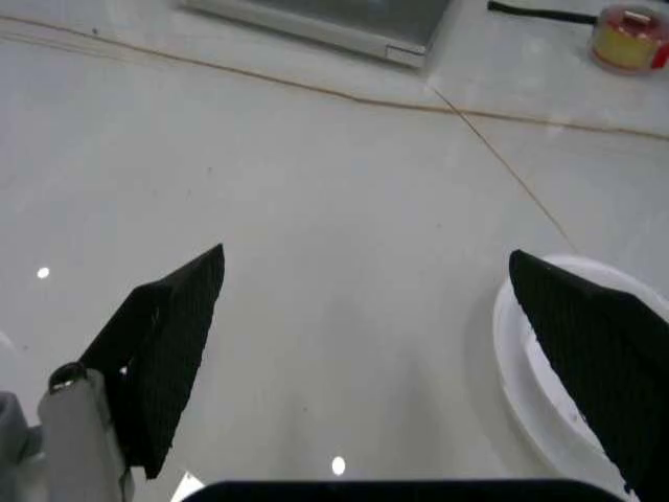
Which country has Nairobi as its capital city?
Nairobi is the capital of Kenya.

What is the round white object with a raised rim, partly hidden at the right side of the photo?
It looks like a white plate or shallow dish.

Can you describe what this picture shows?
A two-fingered gripper is held over a shiny, pale surface with thin brown lines, with a round white item at the right, a flat grey object at the top and a small red and yellow item in the top right corner.

How much greater is the camera distance to the spot at pixel (466, 45) than to the spot at pixel (185, 186)? (Unit: centimeters)
Close to 11.5 cm.

Camera-to-spot at pixel (254, 418) range? (Unit: centimeters)
Its depth is about 15.5 cm.

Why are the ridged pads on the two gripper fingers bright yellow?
They aren't yellow; they're black.

Which would the camera see as farther away: the white lid at pixel (538, 382) or the spot at pixel (598, 326)?
The white lid at pixel (538, 382) sits farther back.

